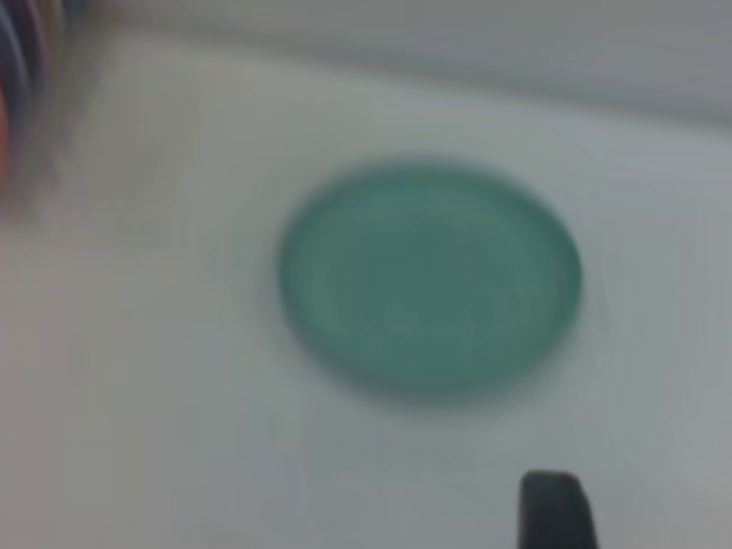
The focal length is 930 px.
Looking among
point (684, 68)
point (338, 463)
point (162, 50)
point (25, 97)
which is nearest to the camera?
point (338, 463)

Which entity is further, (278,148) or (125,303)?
(278,148)

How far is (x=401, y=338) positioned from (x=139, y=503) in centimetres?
18.7

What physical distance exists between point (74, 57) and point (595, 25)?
433mm

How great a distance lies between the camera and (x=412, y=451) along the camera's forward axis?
552mm

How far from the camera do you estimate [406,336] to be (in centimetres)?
59.9

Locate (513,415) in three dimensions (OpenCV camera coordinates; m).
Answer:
(0.091, 0.087, 0.572)

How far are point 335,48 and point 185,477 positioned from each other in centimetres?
40.3

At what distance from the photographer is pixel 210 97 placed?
785 mm

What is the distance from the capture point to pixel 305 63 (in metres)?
0.81

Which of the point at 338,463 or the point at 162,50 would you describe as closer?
the point at 338,463

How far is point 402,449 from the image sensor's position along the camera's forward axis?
1.814 feet

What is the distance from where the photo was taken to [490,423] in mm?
568

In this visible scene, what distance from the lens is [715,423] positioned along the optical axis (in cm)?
57.1

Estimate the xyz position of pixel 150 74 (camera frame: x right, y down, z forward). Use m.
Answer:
(-0.181, -0.168, 0.805)

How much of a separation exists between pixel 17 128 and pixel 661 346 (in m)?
0.44

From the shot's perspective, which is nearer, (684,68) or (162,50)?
(684,68)

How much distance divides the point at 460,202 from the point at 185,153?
8.59 inches

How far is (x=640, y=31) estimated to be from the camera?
713mm

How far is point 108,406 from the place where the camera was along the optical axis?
57.0 cm

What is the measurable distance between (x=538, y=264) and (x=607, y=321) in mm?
61

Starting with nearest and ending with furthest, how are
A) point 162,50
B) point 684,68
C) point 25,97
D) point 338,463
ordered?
1. point 338,463
2. point 25,97
3. point 684,68
4. point 162,50

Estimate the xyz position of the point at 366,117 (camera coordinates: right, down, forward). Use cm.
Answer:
(0.0, -12.8, 77.4)
